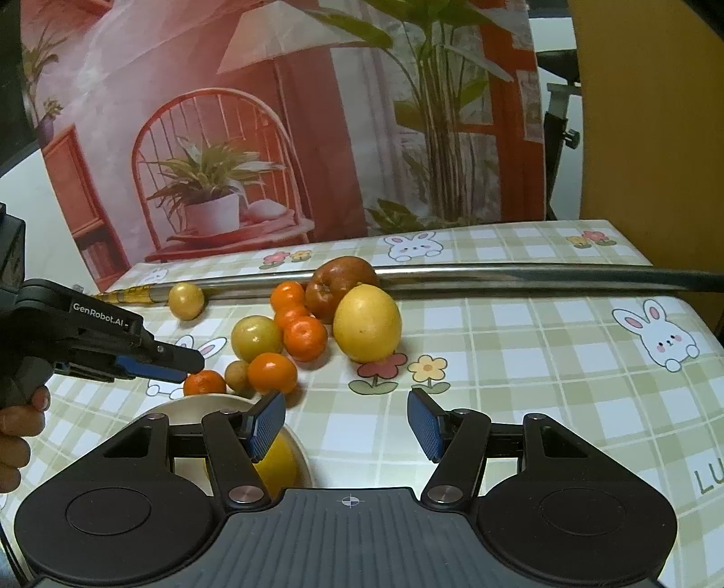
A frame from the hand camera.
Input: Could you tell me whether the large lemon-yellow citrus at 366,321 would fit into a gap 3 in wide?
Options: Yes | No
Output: Yes
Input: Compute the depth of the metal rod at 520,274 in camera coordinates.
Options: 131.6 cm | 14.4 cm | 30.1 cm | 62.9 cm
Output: 30.1 cm
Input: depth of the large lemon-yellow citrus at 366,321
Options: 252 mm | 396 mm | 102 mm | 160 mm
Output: 252 mm
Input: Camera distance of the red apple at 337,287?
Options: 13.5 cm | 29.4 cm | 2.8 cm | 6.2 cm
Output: 29.4 cm
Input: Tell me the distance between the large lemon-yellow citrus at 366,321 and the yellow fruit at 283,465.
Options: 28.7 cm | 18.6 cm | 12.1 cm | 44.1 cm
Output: 12.1 cm
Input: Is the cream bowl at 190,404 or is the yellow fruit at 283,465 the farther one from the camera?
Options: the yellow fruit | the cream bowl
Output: the cream bowl
